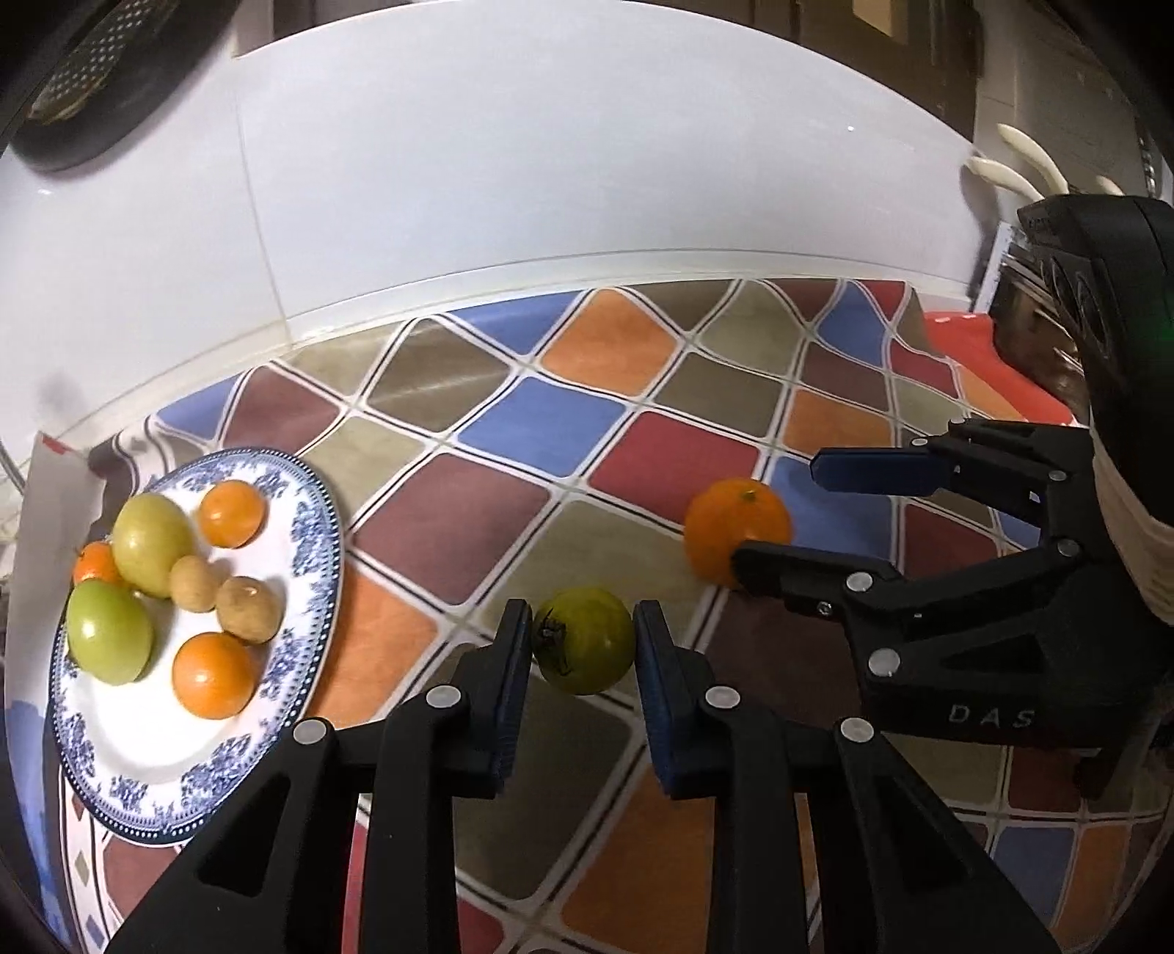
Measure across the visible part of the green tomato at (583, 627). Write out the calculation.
Real size ≈ 2.9 cm
Endpoints: (583, 586), (583, 696)
Size in pixels = 696 − 586 = 110 px
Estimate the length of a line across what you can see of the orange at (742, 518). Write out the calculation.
Real size ≈ 4.0 cm
Endpoints: (689, 563), (774, 492)
Size in pixels = √((774 − 689)² + (563 − 492)²) = 111 px
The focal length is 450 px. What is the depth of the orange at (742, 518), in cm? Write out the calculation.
Distance = focal length × real size ÷ size in pixels = 450 × 4.0 ÷ 111 = 16.2 cm
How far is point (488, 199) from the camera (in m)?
0.223
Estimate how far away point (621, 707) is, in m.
0.133
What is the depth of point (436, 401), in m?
0.248
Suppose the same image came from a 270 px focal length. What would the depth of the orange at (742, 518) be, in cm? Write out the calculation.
Distance = focal length × real size ÷ size in pixels = 270 × 4.0 ÷ 111 = 9.7 cm
